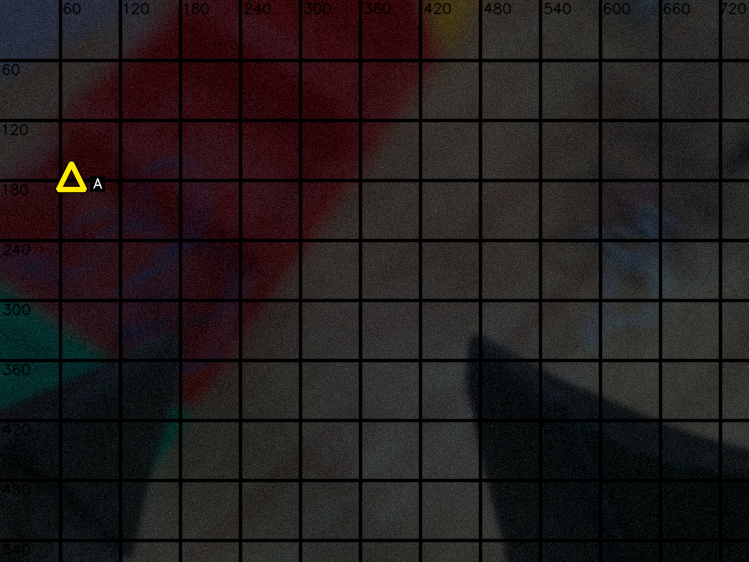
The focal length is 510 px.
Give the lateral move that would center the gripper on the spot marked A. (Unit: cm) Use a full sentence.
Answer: Relative to the jaws, the side-to-side position of the spot marked A is 17.7 centimetres left.
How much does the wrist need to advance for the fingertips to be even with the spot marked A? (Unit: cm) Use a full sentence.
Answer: Only counting the approach direction, the spot marked A is forward of the fingertip plane by 20.0 centimetres.
